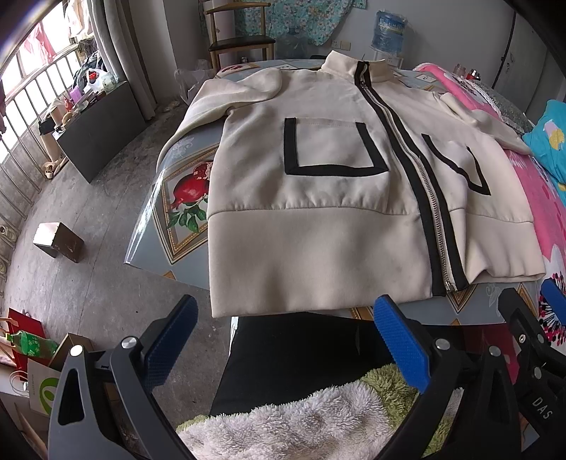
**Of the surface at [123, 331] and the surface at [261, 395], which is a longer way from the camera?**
the surface at [123, 331]

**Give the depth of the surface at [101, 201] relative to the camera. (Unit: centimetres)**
around 85.3 centimeters

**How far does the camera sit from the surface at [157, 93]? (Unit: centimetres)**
around 121.7 centimeters

